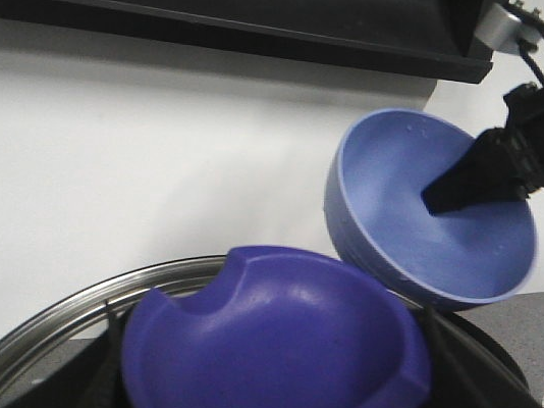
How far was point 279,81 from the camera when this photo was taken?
0.510 meters

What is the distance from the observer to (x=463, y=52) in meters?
0.512

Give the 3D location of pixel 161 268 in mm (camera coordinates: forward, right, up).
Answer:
(191, -42, -24)

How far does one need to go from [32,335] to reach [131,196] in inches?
13.49

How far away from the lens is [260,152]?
0.529 meters

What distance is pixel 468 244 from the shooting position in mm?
356

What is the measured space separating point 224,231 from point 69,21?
0.260m

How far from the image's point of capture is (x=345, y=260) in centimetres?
31.0

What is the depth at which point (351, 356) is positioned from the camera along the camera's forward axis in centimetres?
10.9

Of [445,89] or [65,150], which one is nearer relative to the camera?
[65,150]

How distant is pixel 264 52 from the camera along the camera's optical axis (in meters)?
0.431

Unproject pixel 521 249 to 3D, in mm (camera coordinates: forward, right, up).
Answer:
(327, 162, -29)

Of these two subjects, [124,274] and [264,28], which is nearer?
[124,274]

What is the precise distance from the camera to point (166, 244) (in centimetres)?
52.6

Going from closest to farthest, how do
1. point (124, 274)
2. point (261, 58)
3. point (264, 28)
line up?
point (124, 274), point (264, 28), point (261, 58)

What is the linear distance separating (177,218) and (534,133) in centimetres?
33.9

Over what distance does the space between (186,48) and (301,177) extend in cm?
18.4

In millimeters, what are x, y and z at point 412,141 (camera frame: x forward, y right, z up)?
(361, 101, 45)

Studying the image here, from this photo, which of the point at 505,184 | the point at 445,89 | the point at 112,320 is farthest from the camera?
the point at 445,89

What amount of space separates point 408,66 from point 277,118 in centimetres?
13.9

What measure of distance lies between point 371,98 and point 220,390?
497 mm

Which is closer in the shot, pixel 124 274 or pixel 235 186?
pixel 124 274

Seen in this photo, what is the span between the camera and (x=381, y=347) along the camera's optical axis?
10.8 centimetres
